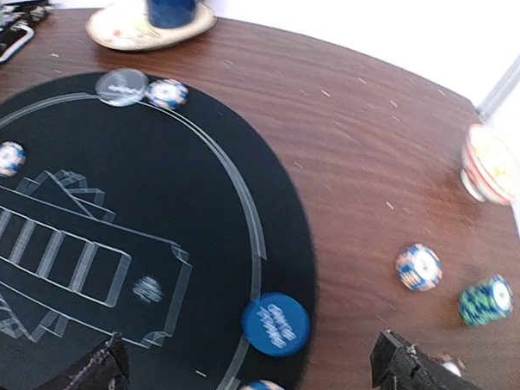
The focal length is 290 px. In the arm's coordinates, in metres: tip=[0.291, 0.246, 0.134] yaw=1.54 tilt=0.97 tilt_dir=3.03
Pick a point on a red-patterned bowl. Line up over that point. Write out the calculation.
Red-patterned bowl: pixel (490, 173)
Spot straight below the gripper: (236, 358)
Gap right in the picture: about 0.284 m
Gap up in the picture: about 0.154 m
Picture right, in the arm's axes = (cos(yaw), sin(yaw)) = (cos(1.54), sin(1.54)) = (0.031, 1.000)
Picture up, in the arm's axes = (-sin(yaw), cos(yaw)) = (-1.000, 0.031)
Move = gap right * picture right + gap up * picture up = 0.284 * (0.031, 1.000) + 0.154 * (-1.000, 0.031) = (-0.145, 0.289) m
Target = tip + move = (0.291, 0.246) + (-0.145, 0.289) = (0.146, 0.535) m
Length of the move = sqrt((-0.145)^2 + 0.289^2) = 0.323 m
Lined up already (within 0.02 m)? 0.323 >= 0.02, so no
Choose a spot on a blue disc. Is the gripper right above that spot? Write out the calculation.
Blue disc: pixel (275, 321)
Spot straight below the gripper: (236, 358)
Gap right in the picture: about 0.029 m
Gap up in the picture: about 0.028 m
Picture right, in the arm's axes = (cos(yaw), sin(yaw)) = (cos(1.54), sin(1.54)) = (0.031, 1.000)
Picture up, in the arm's axes = (-sin(yaw), cos(yaw)) = (-1.000, 0.031)
Move = gap right * picture right + gap up * picture up = 0.029 * (0.031, 1.000) + 0.028 * (-1.000, 0.031) = (-0.027, 0.030) m
Target = tip + move = (0.291, 0.246) + (-0.027, 0.030) = (0.264, 0.276) m
Length of the move = sqrt((-0.027)^2 + 0.030^2) = 0.040 m
Lined up (within 0.02 m)? 0.040 >= 0.02, so no
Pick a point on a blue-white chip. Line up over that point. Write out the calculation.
Blue-white chip: pixel (167, 94)
Spot straight below the gripper: (236, 358)
Gap right in the picture: about -0.080 m
Gap up in the picture: about 0.253 m
Picture right, in the arm's axes = (cos(yaw), sin(yaw)) = (cos(1.54), sin(1.54)) = (0.031, 1.000)
Picture up, in the arm's axes = (-sin(yaw), cos(yaw)) = (-1.000, 0.031)
Move = gap right * picture right + gap up * picture up = -0.080 * (0.031, 1.000) + 0.253 * (-1.000, 0.031) = (-0.255, -0.072) m
Target = tip + move = (0.291, 0.246) + (-0.255, -0.072) = (0.036, 0.174) m
Length of the move = sqrt((-0.255)^2 + (-0.072)^2) = 0.265 m
Lined up already (within 0.02 m)? 0.265 >= 0.02, so no
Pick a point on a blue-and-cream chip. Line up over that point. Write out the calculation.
Blue-and-cream chip: pixel (417, 265)
Spot straight below the gripper: (236, 358)
Gap right in the picture: about 0.164 m
Gap up in the picture: about 0.066 m
Picture right, in the arm's axes = (cos(yaw), sin(yaw)) = (cos(1.54), sin(1.54)) = (0.031, 1.000)
Picture up, in the arm's axes = (-sin(yaw), cos(yaw)) = (-1.000, 0.031)
Move = gap right * picture right + gap up * picture up = 0.164 * (0.031, 1.000) + 0.066 * (-1.000, 0.031) = (-0.061, 0.166) m
Target = tip + move = (0.291, 0.246) + (-0.061, 0.166) = (0.230, 0.412) m
Length of the move = sqrt((-0.061)^2 + 0.166^2) = 0.177 m
Lined up already (within 0.02 m)? 0.177 >= 0.02, so no
